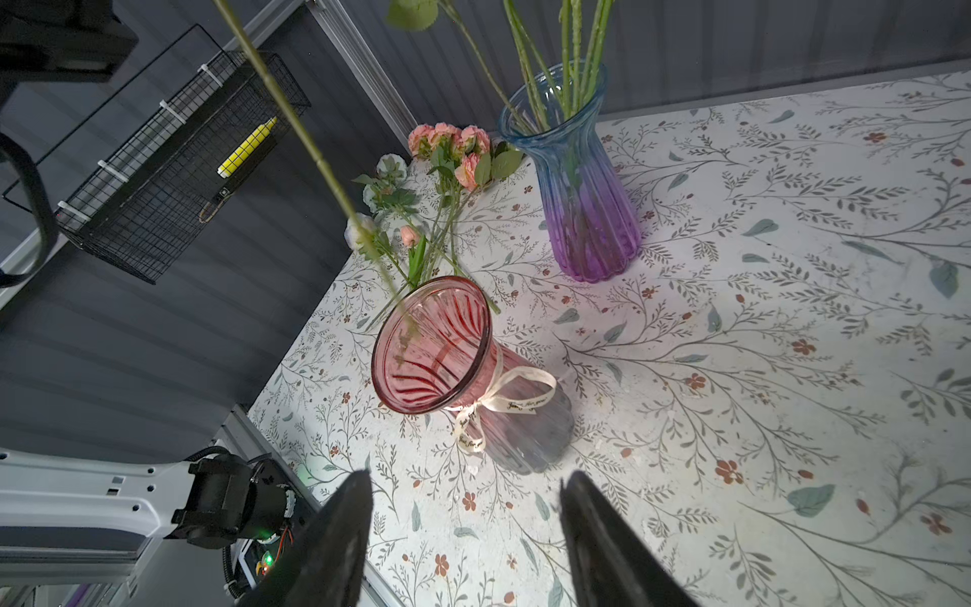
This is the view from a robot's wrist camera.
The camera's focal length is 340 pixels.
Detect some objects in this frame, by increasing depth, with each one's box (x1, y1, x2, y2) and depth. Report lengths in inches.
red glass vase: [372, 276, 574, 474]; 11.3 in
blue purple glass vase: [499, 65, 641, 282]; 14.4 in
yellow handled tool: [217, 116, 277, 178]; 20.5 in
black wire basket: [57, 52, 310, 284]; 21.7 in
pink flower: [455, 154, 480, 192]; 25.4 in
pink flower: [460, 125, 490, 154]; 26.2 in
pink flower: [429, 122, 461, 149]; 29.6 in
pink flower: [408, 124, 434, 157]; 31.3 in
white flower: [376, 154, 407, 187]; 32.7 in

